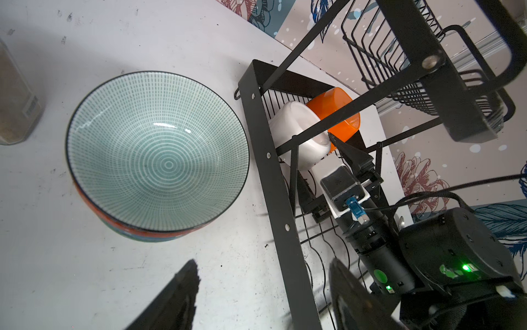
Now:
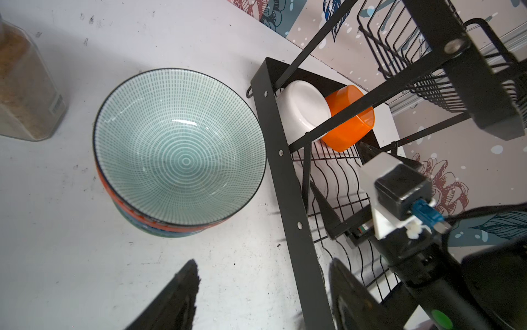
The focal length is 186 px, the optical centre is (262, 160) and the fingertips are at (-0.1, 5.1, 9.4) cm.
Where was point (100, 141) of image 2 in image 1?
[74, 147]
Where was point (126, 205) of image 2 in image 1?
[102, 212]
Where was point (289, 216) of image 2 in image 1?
[276, 217]
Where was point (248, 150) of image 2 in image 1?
[232, 153]
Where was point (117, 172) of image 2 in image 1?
[92, 179]
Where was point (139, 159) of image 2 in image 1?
[117, 164]
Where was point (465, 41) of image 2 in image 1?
[441, 58]
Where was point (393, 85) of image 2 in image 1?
[375, 96]
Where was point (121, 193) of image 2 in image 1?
[96, 201]
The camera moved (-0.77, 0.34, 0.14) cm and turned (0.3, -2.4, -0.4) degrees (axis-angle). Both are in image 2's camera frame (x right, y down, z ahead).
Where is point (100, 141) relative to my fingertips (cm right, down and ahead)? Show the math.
In image 1: (74, 147)
Lens distortion: small
With the camera's turn undone = (74, 147) rotated by (-0.3, 2.4, 0.4) degrees = (89, 147)
Shift in x = 89 − 100 = -11 px
Pixels from centre = 89 − 262 = -173 px
Depth = (focal length × move right − pixels from centre × move ahead) / shift = (186 × (-0.77) − (-173) × 0.14) / (-11) = (-143.22 − (-24.22)) / (-11) = -119 / (-11) = 10.8 cm
Right of the camera = (x − centre x) × depth / focal length = (100 − 262) × 10.8 / 186 = -9.4 cm
Down from the camera = (y − centre y) × depth / focal length = (141 − 160) × 10.8 / 186 = -1.1 cm
From the fingertips = (right, down, depth) − fingertips = (-9.4, -1.1, 10.8) − (-0.1, 5.1, 9.4) = (-9.3, -6.2, 1.4) cm
Is that point where the fingertips would close? no
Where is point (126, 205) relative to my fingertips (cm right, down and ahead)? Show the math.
In image 1: (102, 212)
Lens distortion: small
With the camera's turn undone = (102, 212) rotated by (-0.3, 2.4, 0.4) degrees = (115, 210)
Shift in x = 115 − 126 = -11 px
Pixels from centre = 115 − 262 = -147 px
Depth = (focal length × move right − pixels from centre × move ahead) / shift = (186 × (-0.77) − (-147) × 0.14) / (-11) = (-143.22 − (-20.58)) / (-11) = -122.64 / (-11) = 11.1 cm
Right of the camera ≈ -8.2 cm
Down from the camera ≈ 2.5 cm
From the fingertips = (right, down, depth) − fingertips = (-8.2, 2.5, 11.1) − (-0.1, 5.1, 9.4) = (-8.1, -2.6, 1.7) cm
Is that point where the fingertips would close? no
